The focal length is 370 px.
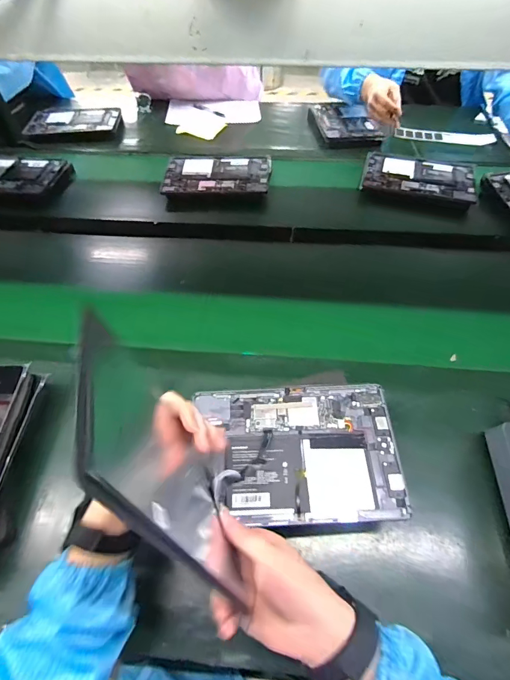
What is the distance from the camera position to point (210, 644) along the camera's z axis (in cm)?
40.8

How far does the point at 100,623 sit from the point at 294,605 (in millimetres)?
169

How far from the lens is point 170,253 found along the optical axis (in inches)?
47.32

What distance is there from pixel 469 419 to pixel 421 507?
0.152 m

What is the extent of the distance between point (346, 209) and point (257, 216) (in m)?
0.227

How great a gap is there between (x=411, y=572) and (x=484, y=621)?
8.8 cm

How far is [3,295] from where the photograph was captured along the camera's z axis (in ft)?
2.372

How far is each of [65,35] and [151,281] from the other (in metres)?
1.001

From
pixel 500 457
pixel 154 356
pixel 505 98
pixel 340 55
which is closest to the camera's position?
pixel 340 55

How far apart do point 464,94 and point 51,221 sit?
1.298m

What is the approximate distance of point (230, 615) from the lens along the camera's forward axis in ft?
0.926

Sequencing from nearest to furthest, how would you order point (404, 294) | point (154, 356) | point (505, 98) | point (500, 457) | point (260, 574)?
point (260, 574) → point (500, 457) → point (154, 356) → point (404, 294) → point (505, 98)

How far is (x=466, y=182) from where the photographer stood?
874mm

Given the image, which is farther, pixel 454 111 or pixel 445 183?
pixel 454 111

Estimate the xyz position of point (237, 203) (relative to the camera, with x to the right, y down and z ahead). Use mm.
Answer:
(-45, -349, 939)

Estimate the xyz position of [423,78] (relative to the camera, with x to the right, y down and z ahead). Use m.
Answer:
(0.542, -0.842, 1.181)

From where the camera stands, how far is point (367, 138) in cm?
101.0

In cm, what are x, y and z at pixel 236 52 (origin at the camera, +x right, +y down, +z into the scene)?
(-1.5, -22.0, 28.1)

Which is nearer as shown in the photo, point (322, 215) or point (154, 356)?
point (154, 356)

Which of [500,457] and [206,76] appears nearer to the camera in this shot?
[500,457]

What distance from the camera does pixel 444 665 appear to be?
40.6 cm

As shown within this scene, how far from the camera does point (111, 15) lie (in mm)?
266

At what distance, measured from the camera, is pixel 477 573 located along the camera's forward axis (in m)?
0.441
